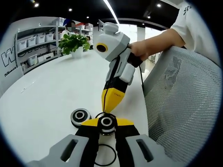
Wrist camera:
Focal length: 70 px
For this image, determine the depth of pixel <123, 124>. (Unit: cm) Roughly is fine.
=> approximately 9cm
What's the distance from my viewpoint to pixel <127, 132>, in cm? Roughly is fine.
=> approximately 7cm
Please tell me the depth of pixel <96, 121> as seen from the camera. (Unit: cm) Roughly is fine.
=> approximately 10cm
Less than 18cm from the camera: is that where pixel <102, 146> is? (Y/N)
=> Y
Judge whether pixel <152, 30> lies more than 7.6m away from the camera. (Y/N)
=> N
